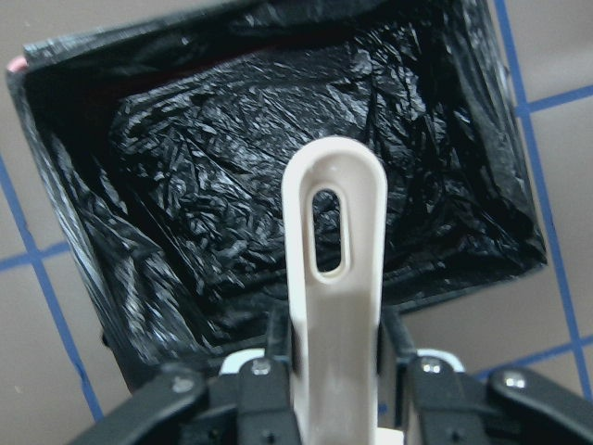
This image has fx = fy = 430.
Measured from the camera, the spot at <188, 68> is 14.2 inches away.
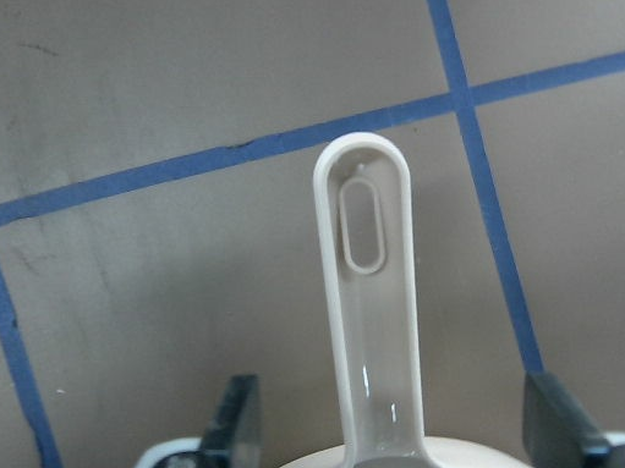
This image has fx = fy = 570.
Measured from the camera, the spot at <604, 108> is 11.0 inches away.
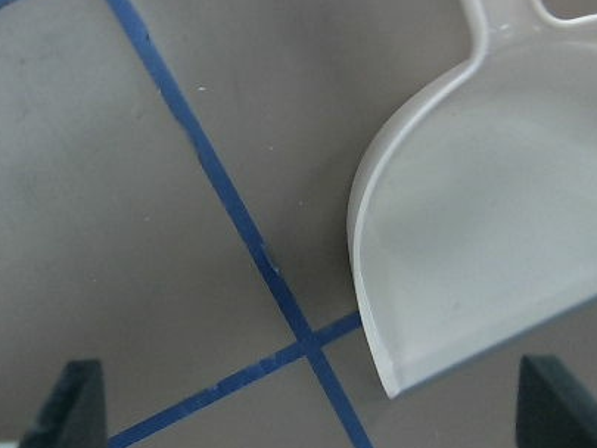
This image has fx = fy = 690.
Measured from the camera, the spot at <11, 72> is 14.5 inches away.
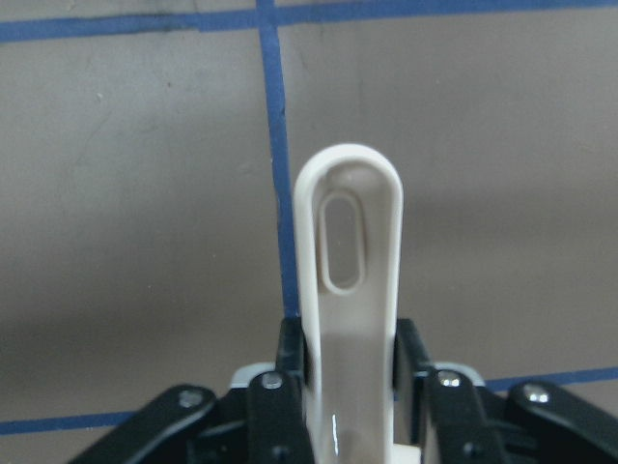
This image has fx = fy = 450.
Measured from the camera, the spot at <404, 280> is 11.3 inches away.
